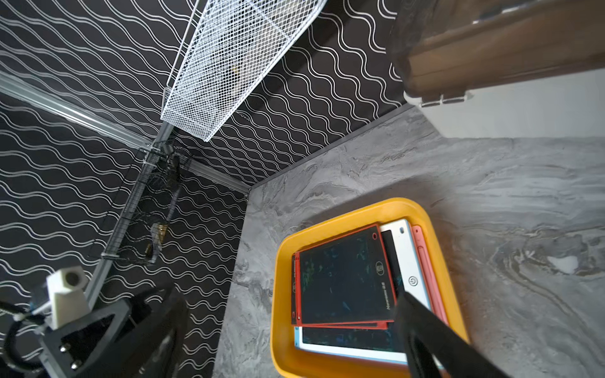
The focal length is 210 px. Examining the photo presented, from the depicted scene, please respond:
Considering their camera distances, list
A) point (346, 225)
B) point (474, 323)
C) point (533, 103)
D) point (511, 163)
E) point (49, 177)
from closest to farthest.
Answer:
point (533, 103), point (474, 323), point (511, 163), point (346, 225), point (49, 177)

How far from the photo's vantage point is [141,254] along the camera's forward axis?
678 millimetres

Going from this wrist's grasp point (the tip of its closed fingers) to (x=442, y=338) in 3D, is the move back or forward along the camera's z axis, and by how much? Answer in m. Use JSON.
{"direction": "back", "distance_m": 0.023}

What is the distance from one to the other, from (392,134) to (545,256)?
31.2cm

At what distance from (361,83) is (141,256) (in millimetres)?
801

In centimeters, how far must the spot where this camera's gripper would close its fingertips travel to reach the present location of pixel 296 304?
45.5

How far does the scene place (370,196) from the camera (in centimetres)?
47.3

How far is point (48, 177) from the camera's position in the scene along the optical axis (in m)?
0.599

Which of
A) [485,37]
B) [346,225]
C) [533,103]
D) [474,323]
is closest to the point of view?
[485,37]

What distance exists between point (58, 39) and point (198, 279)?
73.1 cm

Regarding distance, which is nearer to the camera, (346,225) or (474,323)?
(474,323)

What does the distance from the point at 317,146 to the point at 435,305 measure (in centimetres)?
50.0

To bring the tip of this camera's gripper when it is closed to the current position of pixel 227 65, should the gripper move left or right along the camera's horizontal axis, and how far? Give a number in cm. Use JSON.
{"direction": "left", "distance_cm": 11.0}

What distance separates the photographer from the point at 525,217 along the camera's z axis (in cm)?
27.8

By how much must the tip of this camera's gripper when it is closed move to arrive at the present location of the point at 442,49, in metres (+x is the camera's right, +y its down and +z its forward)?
(0.167, -0.194, 0.143)

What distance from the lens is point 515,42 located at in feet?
0.654

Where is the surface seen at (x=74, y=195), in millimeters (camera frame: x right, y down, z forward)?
(-648, 26, 624)

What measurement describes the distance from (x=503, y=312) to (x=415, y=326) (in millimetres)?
291

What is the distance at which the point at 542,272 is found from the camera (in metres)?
0.251

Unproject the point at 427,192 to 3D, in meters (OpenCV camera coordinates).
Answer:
(0.240, 0.012, 0.383)

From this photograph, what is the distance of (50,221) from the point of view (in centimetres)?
58.0

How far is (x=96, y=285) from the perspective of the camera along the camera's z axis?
1.927ft

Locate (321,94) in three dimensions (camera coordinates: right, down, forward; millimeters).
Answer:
(68, -216, 536)

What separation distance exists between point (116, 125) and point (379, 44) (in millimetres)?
823

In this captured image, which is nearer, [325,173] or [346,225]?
[346,225]

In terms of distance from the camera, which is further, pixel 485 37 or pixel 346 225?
pixel 346 225

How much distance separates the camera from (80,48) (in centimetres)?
49.9
